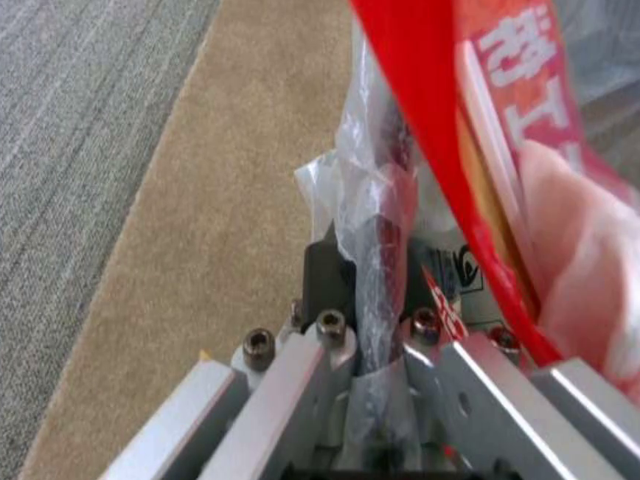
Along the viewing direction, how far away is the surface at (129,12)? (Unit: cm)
64.5

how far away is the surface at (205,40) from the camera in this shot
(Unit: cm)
64.9

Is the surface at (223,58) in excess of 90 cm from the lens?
Nope

